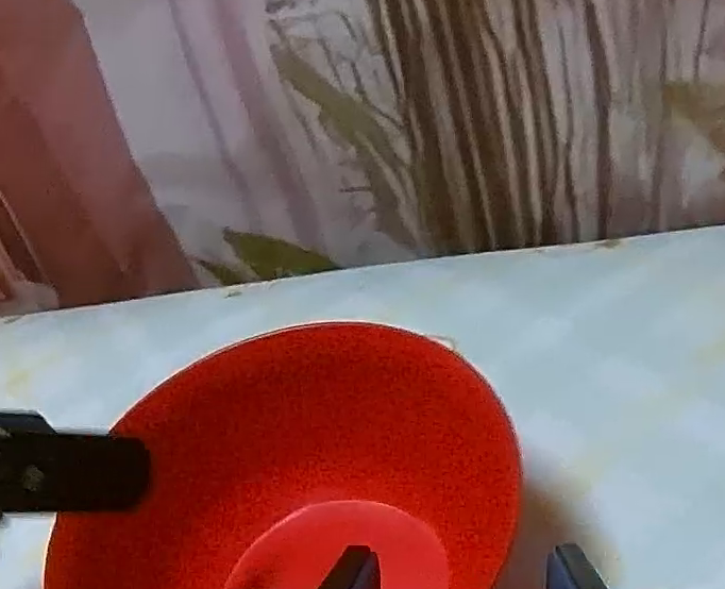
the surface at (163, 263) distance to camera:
44.4 centimetres
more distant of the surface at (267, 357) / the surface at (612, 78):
the surface at (612, 78)
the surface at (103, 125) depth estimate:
38.8 centimetres
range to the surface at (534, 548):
20.1 centimetres
